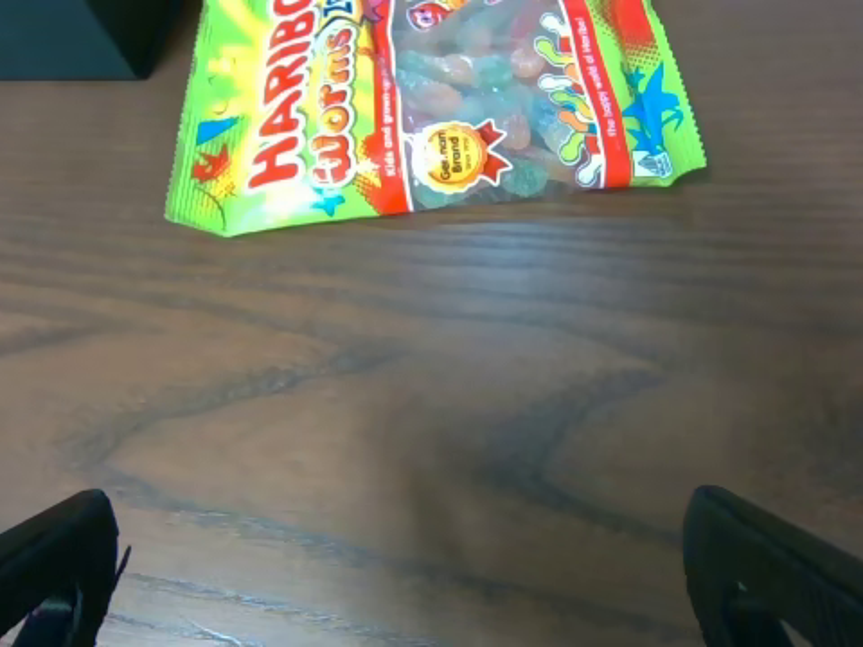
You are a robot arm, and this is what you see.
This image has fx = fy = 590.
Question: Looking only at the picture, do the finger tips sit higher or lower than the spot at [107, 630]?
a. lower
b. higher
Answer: b.

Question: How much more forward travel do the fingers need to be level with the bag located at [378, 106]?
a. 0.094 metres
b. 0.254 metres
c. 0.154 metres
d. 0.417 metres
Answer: c.

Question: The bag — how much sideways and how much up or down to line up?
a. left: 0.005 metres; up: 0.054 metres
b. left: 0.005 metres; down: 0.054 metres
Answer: a.

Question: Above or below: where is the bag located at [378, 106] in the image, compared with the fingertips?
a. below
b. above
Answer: b.

